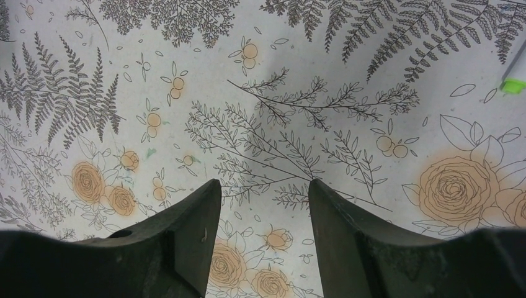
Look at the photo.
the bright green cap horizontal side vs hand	right
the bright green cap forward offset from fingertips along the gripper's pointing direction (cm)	3.1
